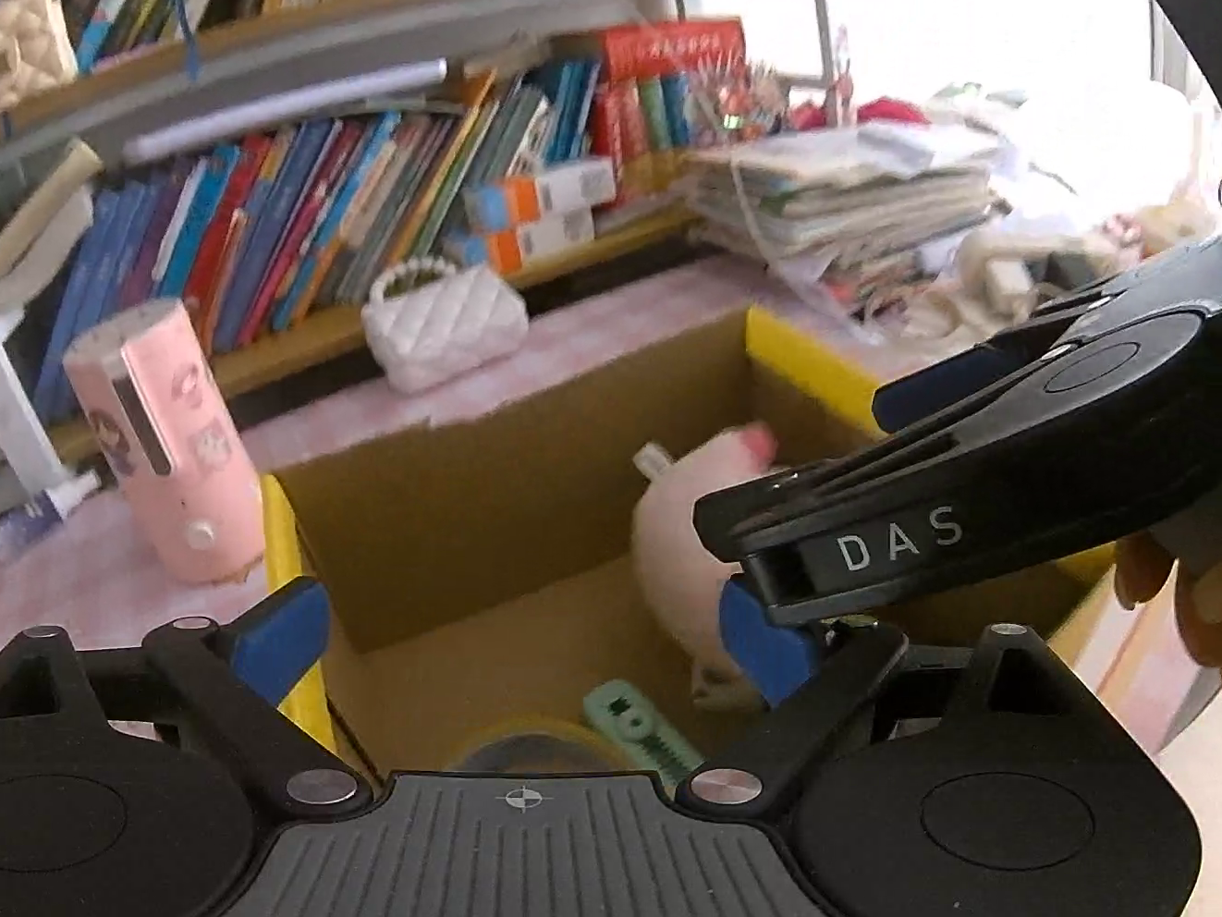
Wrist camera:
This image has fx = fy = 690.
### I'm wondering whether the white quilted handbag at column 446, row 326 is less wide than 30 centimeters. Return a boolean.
True

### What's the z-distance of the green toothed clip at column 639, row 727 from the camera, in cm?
Around 25.2 centimeters.

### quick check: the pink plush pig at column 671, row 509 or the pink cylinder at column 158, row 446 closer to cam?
The pink plush pig.

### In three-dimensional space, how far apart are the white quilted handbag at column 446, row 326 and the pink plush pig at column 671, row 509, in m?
Around 0.335 meters.

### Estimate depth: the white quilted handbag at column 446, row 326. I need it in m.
Around 0.550 meters.

